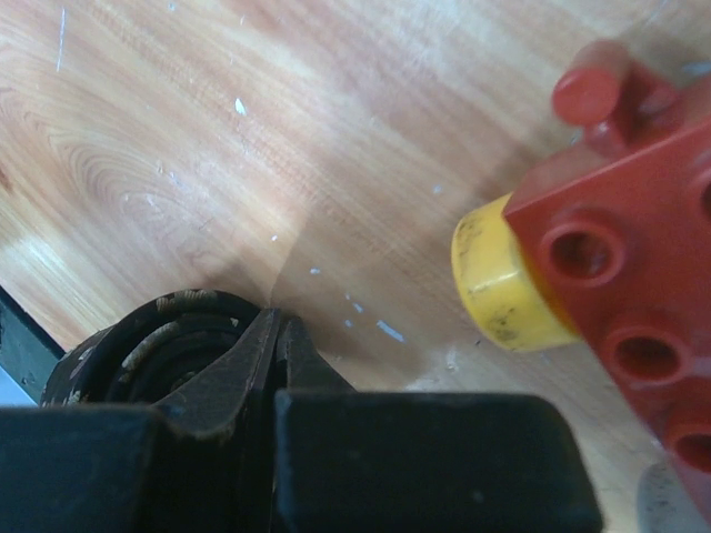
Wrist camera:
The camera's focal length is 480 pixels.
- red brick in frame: yes
